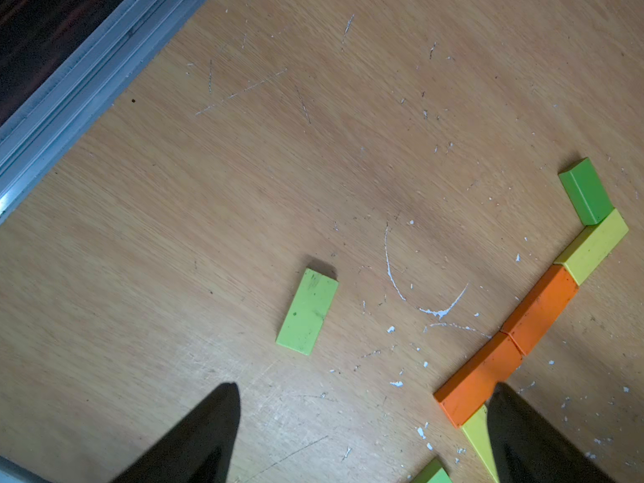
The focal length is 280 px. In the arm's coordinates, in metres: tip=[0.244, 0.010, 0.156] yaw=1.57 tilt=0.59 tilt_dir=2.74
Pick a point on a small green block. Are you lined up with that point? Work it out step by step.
Small green block: at (315, 292)
Spot straight below the gripper: (314, 316)
Gap right in the image ≈ 0.001 m
Gap up in the image ≈ 0.018 m
Image right, in the arm's axes = (cos(yaw), sin(yaw)) = (cos(1.57), sin(1.57)) = (0.001, 1.000)
Image up, in the arm's axes = (-sin(yaw), cos(yaw)) = (-1.000, 0.001)
Move = gap right · image right + gap up · image up = 0.001 · (0.001, 1.000) + 0.018 · (-1.000, 0.001) = (-0.018, 0.001) m
Target = tip + move = (0.244, 0.010) + (-0.018, 0.001) = (0.226, 0.011) m
Length of the move = √((-0.018)² + 0.001²) = 0.018 m
Lined up (within 0.02 m)? 0.018 < 0.02, so yes
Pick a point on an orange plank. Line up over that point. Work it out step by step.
Orange plank: at (465, 391)
Spot straight below the gripper: (314, 316)
Gap right in the image ≈ 0.139 m
Gap up in the image ≈ -0.071 m
Image right, in the arm's axes = (cos(yaw), sin(yaw)) = (cos(1.57), sin(1.57)) = (0.001, 1.000)
Image up, in the arm's axes = (-sin(yaw), cos(yaw)) = (-1.000, 0.001)
Move = gap right · image right + gap up · image up = 0.139 · (0.001, 1.000) + (-0.071) · (-1.000, 0.001) = (0.071, 0.139) m
Target = tip + move = (0.244, 0.010) + (0.071, 0.139) = (0.315, 0.149) m
Length of the move = √(0.071² + 0.139²) = 0.156 m
Lined up already (within 0.02 m)? 0.156 ≥ 0.02, so no
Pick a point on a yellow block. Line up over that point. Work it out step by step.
Yellow block: at (599, 238)
Spot straight below the gripper: (314, 316)
Gap right in the image ≈ 0.298 m
Gap up in the image ≈ 0.062 m
Image right, in the arm's axes = (cos(yaw), sin(yaw)) = (cos(1.57), sin(1.57)) = (0.001, 1.000)
Image up, in the arm's axes = (-sin(yaw), cos(yaw)) = (-1.000, 0.001)
Move = gap right · image right + gap up · image up = 0.298 · (0.001, 1.000) + 0.062 · (-1.000, 0.001) = (-0.062, 0.298) m
Target = tip + move = (0.244, 0.010) + (-0.062, 0.298) = (0.182, 0.308) m
Length of the move = √((-0.062)² + 0.298²) = 0.304 m
Lined up already (within 0.02 m)? 0.304 ≥ 0.02, so no
